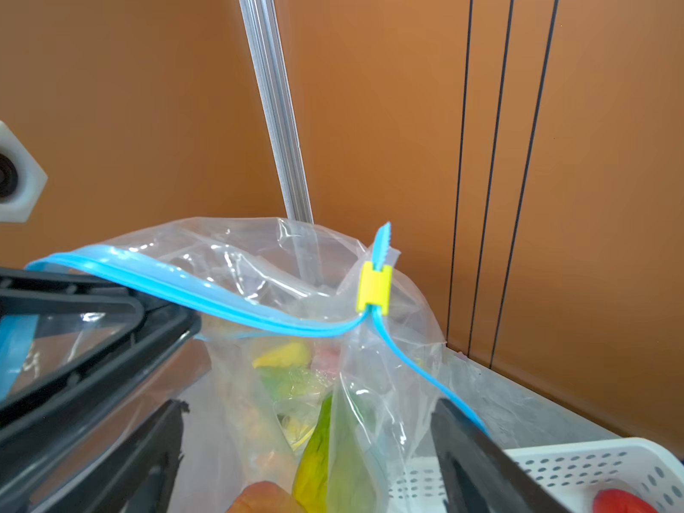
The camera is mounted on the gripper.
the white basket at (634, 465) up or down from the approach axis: down
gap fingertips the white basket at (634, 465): 40.9 cm
